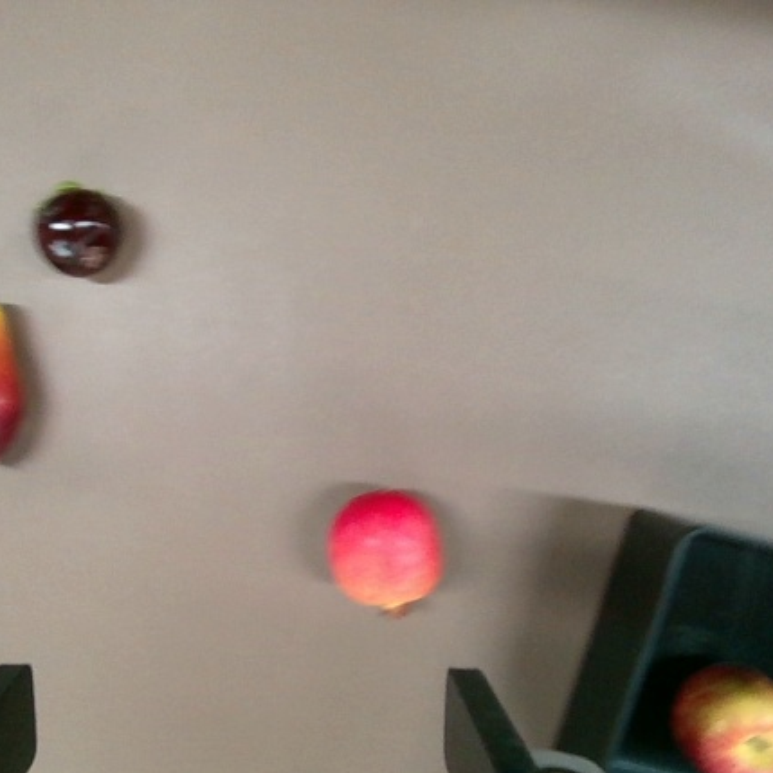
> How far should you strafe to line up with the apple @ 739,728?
For the apple @ 739,728: 29.4 cm to the right.
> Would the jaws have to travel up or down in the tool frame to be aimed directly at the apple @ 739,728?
For pointing at the apple @ 739,728, the required vertical shift in the end effector's frame is down.
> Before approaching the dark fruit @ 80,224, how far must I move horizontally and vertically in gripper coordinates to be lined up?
In the tool frame, pointing the fingers straight at the dark fruit @ 80,224 calls for a shift of 12.7 cm to the left and 18.0 cm up.
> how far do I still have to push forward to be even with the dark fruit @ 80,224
The dark fruit @ 80,224: 32.1 cm.
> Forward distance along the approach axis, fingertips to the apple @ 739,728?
25.6 cm more.
